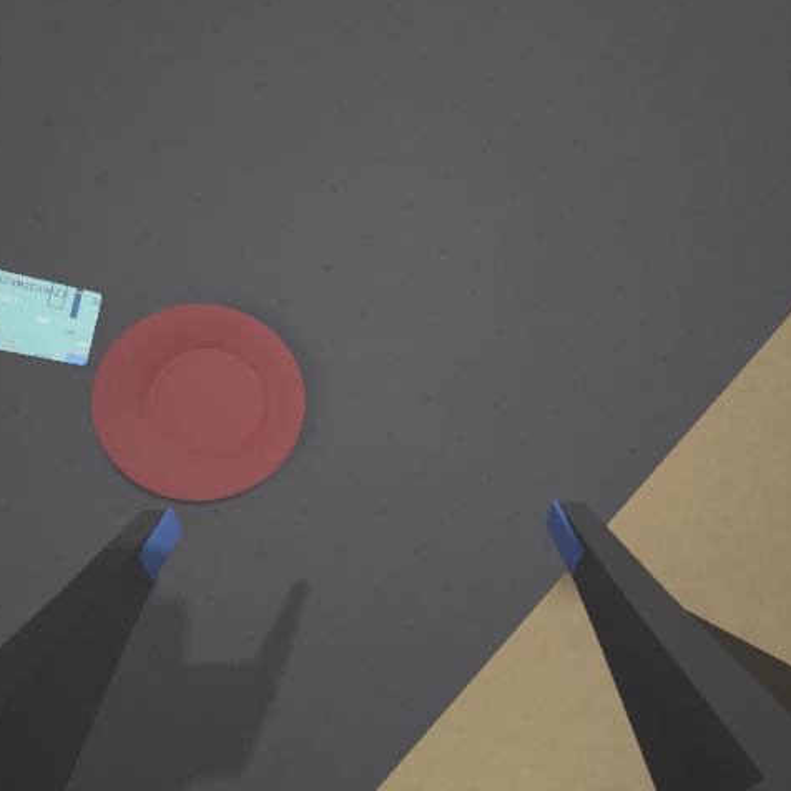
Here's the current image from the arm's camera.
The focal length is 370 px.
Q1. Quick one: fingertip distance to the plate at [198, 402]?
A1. 228 mm

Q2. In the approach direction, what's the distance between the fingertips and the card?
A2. 179 mm

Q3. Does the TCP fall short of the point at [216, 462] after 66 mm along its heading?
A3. Yes

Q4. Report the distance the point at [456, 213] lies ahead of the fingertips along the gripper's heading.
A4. 313 mm

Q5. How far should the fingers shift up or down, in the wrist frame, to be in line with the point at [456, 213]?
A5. 54 mm up

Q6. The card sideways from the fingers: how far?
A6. 246 mm left

